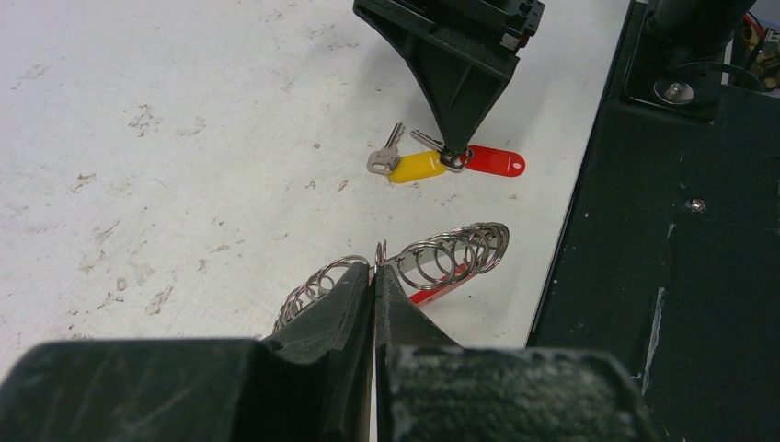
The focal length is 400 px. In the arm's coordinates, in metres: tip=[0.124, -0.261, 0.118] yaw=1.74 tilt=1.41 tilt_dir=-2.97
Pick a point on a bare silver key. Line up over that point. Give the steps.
Bare silver key: at (383, 158)
Where the gripper would land: (385, 342)
Error right in the image ≈ -0.003 m
Error up in the image ≈ 0.138 m
Image right, in the arm's axes = (cos(yaw), sin(yaw)) = (cos(1.74), sin(1.74)) = (-0.168, 0.986)
Image up, in the arm's axes = (-sin(yaw), cos(yaw)) = (-0.986, -0.168)
Move = error right · image right + error up · image up = -0.003 · (-0.168, 0.986) + 0.138 · (-0.986, -0.168) = (-0.136, -0.026) m
Target = tip + move = (0.124, -0.261) + (-0.136, -0.026) = (-0.012, -0.287) m
Length of the move = √((-0.136)² + (-0.026)²) = 0.138 m
Already lined up (within 0.02 m)? 0.138 ≥ 0.02, so no
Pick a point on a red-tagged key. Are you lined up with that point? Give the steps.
Red-tagged key: at (497, 161)
Where the gripper would land: (385, 342)
Error right in the image ≈ 0.084 m
Error up in the image ≈ 0.134 m
Image right, in the arm's axes = (cos(yaw), sin(yaw)) = (cos(1.74), sin(1.74)) = (-0.168, 0.986)
Image up, in the arm's axes = (-sin(yaw), cos(yaw)) = (-0.986, -0.168)
Move = error right · image right + error up · image up = 0.084 · (-0.168, 0.986) + 0.134 · (-0.986, -0.168) = (-0.146, 0.060) m
Target = tip + move = (0.124, -0.261) + (-0.146, 0.060) = (-0.022, -0.201) m
Length of the move = √((-0.146)² + 0.060²) = 0.158 m
Lined up (within 0.02 m)? 0.158 ≥ 0.02, so no
